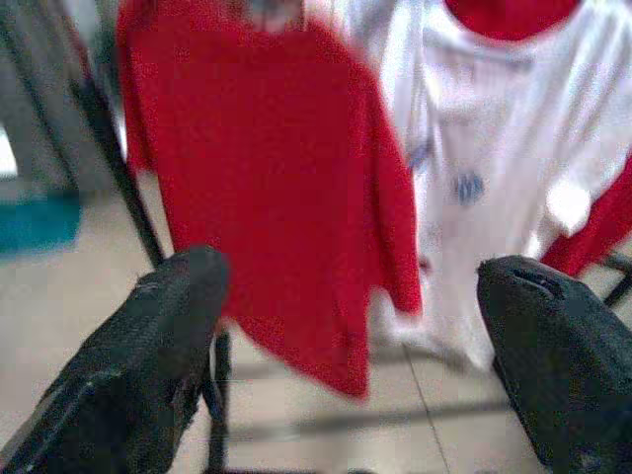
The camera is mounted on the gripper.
Say the depth of pixel (425, 87). Tell me briefly. Relative to the camera, pixel (425, 87) sits at a depth of 0.464 m.
Find the distance between pixel (596, 230) and the camera. Tell me briefly. Pixel (596, 230) sits 0.474 m from the camera.
Depth comparison between pixel (508, 208) and pixel (245, 457): which is farther? Tell me briefly. Looking at pixel (508, 208) and pixel (245, 457), the one further back is pixel (245, 457).
